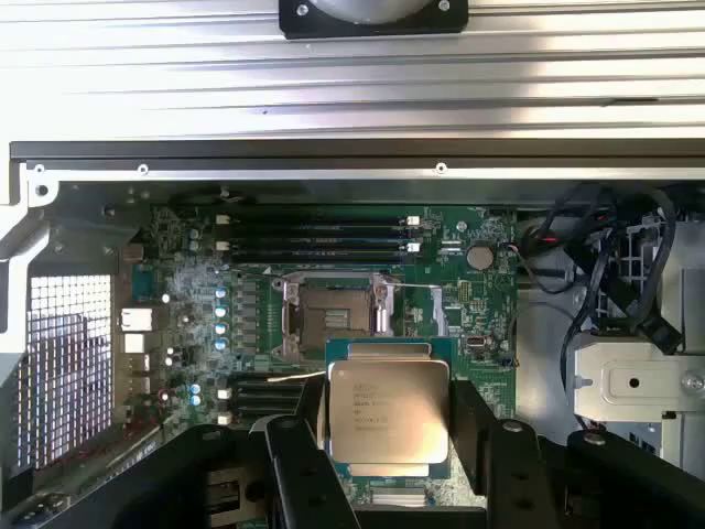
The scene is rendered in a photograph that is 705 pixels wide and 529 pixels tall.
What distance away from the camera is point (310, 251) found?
0.347 meters

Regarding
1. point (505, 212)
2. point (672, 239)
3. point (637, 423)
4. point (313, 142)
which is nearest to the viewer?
point (313, 142)

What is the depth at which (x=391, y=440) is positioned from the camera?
132 millimetres

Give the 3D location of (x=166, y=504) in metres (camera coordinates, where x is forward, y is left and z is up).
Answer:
(0.081, 0.035, -0.044)

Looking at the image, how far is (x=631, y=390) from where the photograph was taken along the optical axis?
0.847 ft

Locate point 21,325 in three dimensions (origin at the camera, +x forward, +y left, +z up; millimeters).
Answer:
(216, 166, -28)

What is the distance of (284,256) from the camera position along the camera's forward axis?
34.8 cm

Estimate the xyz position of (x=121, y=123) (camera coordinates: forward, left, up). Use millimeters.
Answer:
(382, 205, 129)

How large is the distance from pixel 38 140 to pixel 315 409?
0.186 metres

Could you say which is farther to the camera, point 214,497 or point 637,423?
point 637,423

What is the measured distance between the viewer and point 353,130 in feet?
1.229

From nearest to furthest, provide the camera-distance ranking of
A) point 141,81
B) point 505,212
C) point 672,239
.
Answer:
1. point 672,239
2. point 505,212
3. point 141,81

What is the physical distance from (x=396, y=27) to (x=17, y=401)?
0.369m

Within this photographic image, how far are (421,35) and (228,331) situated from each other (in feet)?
0.969

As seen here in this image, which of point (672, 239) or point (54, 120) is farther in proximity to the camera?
point (54, 120)

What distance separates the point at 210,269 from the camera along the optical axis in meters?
0.352

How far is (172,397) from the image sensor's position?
352 mm

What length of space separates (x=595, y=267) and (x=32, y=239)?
338 millimetres

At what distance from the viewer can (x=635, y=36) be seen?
0.358 meters

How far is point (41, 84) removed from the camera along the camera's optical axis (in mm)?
385

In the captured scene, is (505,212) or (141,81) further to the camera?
(141,81)

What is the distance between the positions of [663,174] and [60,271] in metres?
0.315

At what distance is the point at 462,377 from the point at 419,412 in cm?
22.6
